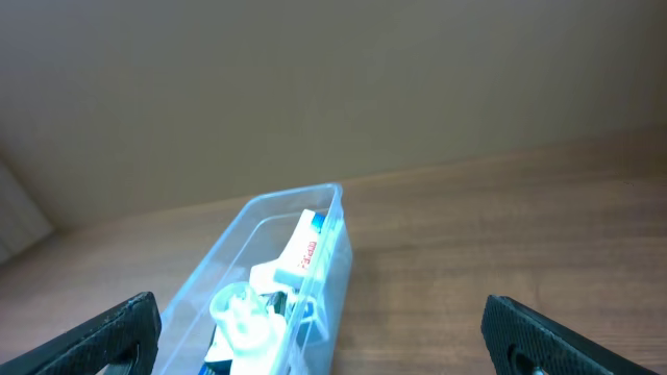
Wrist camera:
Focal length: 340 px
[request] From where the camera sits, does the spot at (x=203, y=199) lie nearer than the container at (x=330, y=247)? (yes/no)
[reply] No
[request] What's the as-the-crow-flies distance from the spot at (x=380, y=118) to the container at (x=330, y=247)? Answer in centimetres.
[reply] 30.1
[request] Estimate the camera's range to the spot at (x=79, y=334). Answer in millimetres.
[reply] 66
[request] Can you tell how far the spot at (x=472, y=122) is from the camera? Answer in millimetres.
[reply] 558
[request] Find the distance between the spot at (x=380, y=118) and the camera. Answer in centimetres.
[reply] 58.5
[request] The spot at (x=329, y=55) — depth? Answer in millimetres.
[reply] 547
